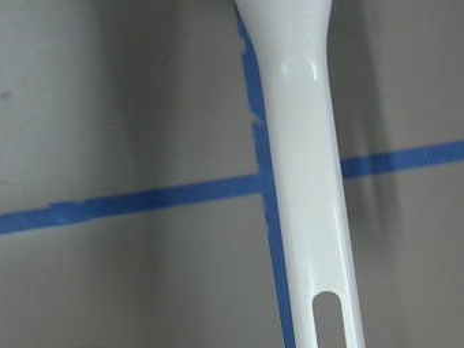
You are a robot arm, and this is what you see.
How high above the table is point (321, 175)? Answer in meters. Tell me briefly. Point (321, 175) is 0.073 meters above the table.
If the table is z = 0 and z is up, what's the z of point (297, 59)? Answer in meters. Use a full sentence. Relative to the table, the height of point (297, 59) is 0.060 meters.
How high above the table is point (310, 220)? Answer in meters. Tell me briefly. Measured up from the table, point (310, 220) is at 0.077 meters.
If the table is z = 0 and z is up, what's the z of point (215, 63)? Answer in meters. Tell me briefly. Point (215, 63) is 0.000 meters above the table.
